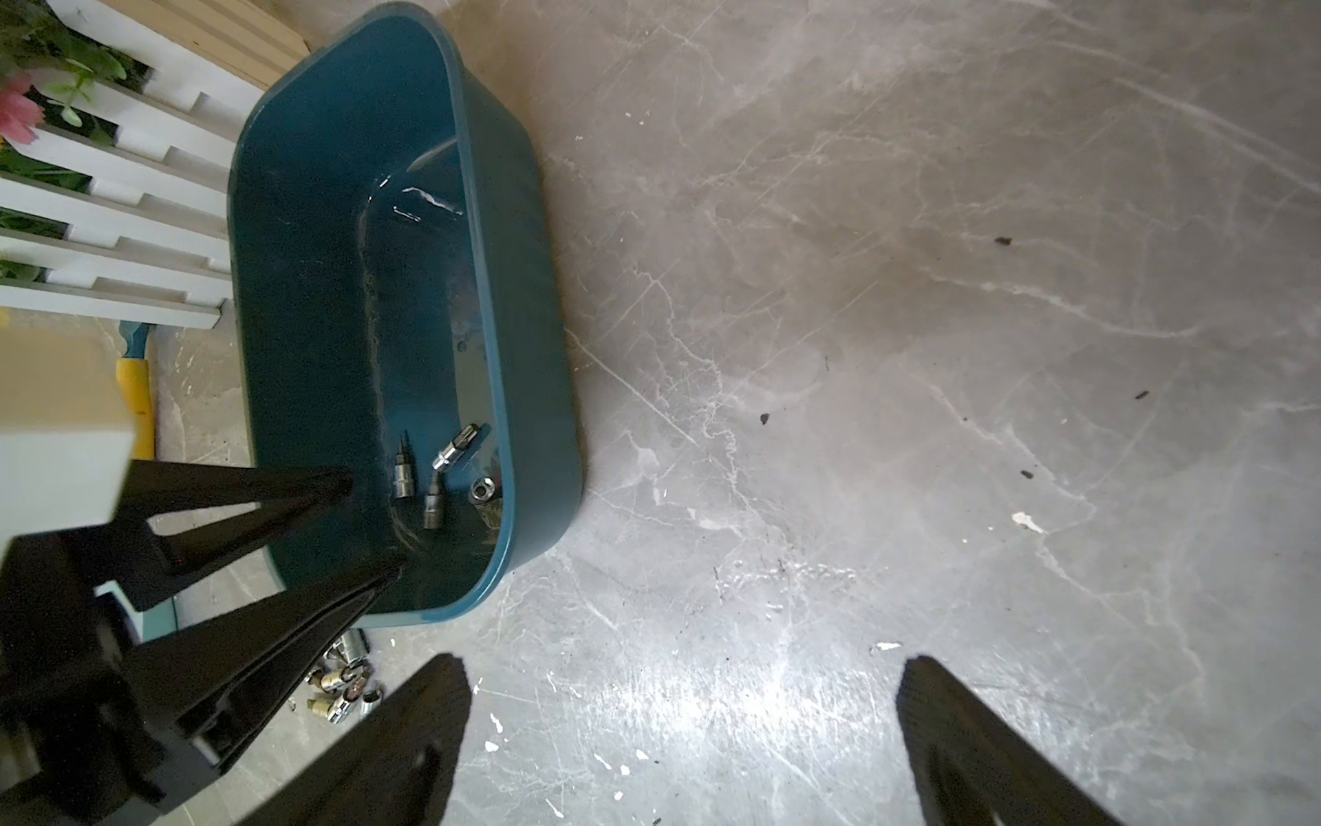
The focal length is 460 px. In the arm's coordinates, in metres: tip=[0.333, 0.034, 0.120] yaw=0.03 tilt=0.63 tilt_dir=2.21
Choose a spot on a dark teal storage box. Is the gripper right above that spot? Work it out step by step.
Dark teal storage box: at (396, 302)
Where the gripper would land: (776, 548)
Gap right in the image ≈ -0.232 m
Gap up in the image ≈ 0.120 m
Image right, in the arm's axes = (cos(yaw), sin(yaw)) = (cos(0.03), sin(0.03)) = (1.000, 0.030)
Image up, in the arm's axes = (-sin(yaw), cos(yaw)) = (-0.030, 1.000)
Move = gap right * image right + gap up * image up = -0.232 * (1.000, 0.030) + 0.120 * (-0.030, 1.000) = (-0.236, 0.113) m
Goal = tip + move = (0.333, 0.034) + (-0.236, 0.113) = (0.097, 0.147) m
Length of the move = sqrt((-0.236)^2 + 0.113^2) = 0.262 m
Lined up (within 0.02 m)? 0.262 >= 0.02, so no
